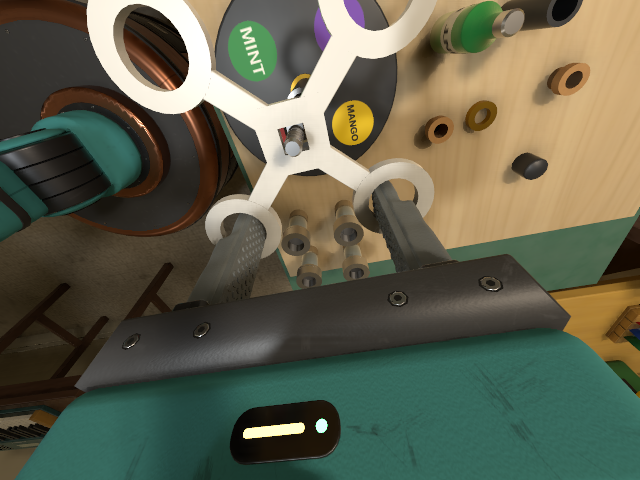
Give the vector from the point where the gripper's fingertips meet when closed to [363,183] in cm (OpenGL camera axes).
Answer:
(2.5, 1.0, 2.1)

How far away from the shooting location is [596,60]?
0.884 feet

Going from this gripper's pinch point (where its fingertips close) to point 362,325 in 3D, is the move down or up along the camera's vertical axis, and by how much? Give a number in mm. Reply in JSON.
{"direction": "down", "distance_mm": 38}

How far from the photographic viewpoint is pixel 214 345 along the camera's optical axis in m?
0.060

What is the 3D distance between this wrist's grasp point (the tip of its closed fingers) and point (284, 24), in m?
0.207

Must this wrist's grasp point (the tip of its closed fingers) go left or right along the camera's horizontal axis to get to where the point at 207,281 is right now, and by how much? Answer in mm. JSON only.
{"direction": "left", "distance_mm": 43}

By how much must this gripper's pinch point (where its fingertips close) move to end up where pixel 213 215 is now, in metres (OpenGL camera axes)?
(-0.057, -0.005, 0.011)

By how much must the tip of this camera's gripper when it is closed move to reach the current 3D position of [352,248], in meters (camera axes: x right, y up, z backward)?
(0.053, -0.032, -0.233)

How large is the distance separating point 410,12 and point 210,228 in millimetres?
135

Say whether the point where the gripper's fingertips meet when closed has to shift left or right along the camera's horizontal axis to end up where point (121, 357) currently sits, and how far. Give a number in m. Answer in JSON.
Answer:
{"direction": "left", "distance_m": 0.048}

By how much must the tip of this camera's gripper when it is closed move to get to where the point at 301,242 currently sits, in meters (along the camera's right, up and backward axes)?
(-0.023, -0.023, -0.190)

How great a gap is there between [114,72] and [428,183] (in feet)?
0.486

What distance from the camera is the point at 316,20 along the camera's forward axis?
0.773 feet

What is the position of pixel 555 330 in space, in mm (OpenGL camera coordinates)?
(44, -17, -46)

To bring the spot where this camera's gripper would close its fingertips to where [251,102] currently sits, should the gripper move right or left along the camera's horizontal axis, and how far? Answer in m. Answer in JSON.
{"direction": "left", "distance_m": 0.027}

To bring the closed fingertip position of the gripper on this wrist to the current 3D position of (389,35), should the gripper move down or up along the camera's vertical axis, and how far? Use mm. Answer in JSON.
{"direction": "up", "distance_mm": 59}

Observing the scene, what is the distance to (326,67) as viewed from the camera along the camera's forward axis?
3.98 inches

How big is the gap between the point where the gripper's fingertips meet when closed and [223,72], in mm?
212

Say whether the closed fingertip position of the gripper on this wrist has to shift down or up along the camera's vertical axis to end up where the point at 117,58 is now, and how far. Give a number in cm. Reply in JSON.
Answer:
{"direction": "up", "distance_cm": 5.2}

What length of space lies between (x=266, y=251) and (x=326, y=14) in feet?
0.383
